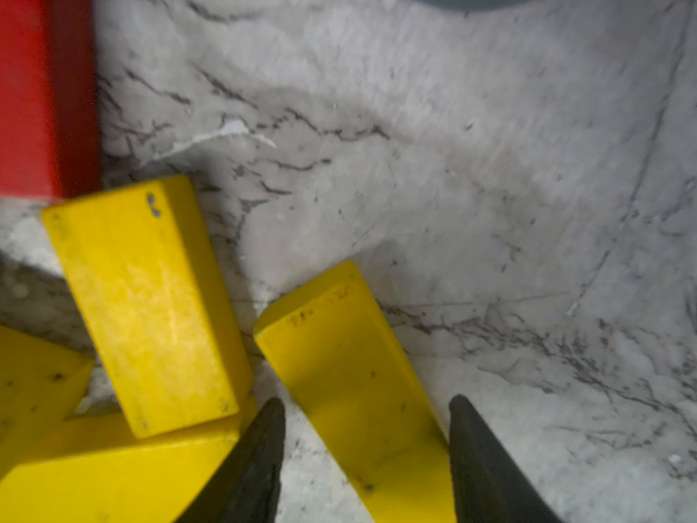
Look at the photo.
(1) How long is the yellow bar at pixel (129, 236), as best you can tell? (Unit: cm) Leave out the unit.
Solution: 5.9
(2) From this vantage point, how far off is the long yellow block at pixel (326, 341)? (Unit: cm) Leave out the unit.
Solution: 8.8
